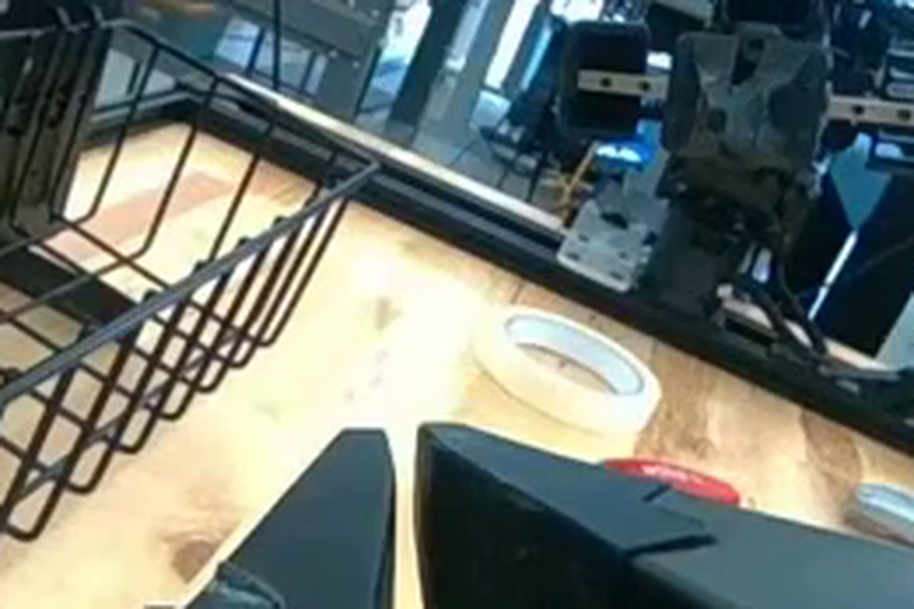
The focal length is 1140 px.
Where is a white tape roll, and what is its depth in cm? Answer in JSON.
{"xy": [614, 407], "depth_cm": 57.1}
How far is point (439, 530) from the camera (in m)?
0.089
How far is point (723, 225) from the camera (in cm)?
71.7
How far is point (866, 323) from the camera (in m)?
1.223
